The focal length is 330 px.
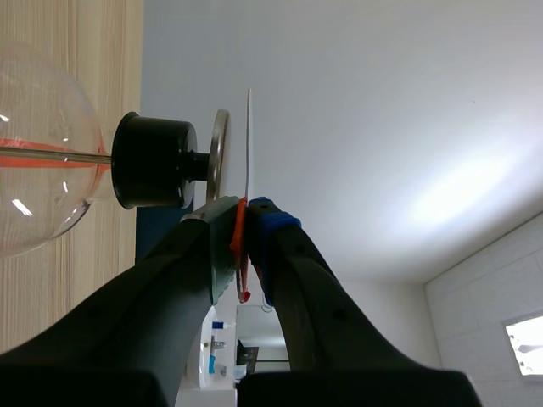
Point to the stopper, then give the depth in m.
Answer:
(153, 161), 0.122 m

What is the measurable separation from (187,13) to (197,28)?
0.148 ft

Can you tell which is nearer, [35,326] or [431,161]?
[35,326]

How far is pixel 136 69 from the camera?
0.473 m

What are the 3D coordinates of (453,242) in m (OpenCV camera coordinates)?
(1.124, 0.258, 2.093)

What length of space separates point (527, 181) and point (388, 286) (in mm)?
1479

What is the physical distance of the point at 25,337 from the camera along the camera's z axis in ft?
0.834

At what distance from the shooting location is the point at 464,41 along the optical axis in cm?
96.9

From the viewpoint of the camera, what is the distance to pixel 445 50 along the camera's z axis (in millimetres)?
993

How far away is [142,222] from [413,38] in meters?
0.906

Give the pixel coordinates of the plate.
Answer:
[249,144]

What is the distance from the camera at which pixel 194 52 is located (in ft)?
3.260

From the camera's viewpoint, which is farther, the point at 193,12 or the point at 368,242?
the point at 368,242

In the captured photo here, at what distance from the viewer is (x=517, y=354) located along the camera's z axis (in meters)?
1.855

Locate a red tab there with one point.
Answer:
(240,247)

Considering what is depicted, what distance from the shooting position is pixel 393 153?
1399mm

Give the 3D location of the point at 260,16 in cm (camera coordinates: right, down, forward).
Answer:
(-4.3, -51.0, 90.7)

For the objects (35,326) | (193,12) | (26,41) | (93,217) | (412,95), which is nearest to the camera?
(26,41)

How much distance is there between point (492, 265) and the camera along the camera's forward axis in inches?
81.91

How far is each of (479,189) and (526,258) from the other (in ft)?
2.034
